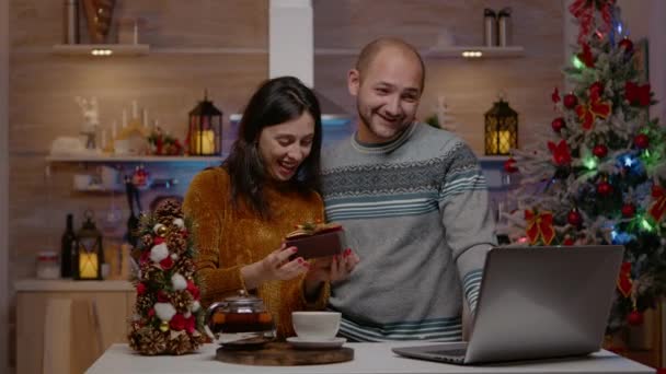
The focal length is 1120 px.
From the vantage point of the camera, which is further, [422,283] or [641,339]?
[641,339]

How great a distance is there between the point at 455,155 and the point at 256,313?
74 cm

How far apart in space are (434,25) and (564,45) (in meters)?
0.79

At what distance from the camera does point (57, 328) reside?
3.15m

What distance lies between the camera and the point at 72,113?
6.47 meters

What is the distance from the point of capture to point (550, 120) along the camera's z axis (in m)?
6.62

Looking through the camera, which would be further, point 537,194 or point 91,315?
point 537,194

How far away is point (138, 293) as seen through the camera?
232 centimetres

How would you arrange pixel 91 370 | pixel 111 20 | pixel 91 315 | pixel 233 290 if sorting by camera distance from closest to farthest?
1. pixel 91 370
2. pixel 233 290
3. pixel 91 315
4. pixel 111 20

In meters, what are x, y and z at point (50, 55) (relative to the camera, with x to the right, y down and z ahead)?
(-1.62, -0.76, 6.45)

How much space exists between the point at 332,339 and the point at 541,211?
10.7ft

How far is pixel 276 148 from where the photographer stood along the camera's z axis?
2.75 metres

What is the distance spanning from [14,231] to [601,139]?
3.33 meters

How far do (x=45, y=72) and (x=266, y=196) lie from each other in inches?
157

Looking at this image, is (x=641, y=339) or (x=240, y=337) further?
(x=641, y=339)

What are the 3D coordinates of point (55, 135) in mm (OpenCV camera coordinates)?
(-1601, -300, 6465)

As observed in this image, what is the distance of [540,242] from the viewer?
5316 millimetres

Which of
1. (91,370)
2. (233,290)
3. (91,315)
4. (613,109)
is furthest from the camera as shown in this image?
(613,109)

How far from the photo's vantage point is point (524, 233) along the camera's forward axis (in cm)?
544

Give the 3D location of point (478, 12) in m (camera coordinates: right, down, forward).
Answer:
(0.85, -1.03, 6.60)

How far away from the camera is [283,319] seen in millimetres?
2721

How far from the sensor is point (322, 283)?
270cm

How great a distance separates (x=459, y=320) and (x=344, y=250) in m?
0.44
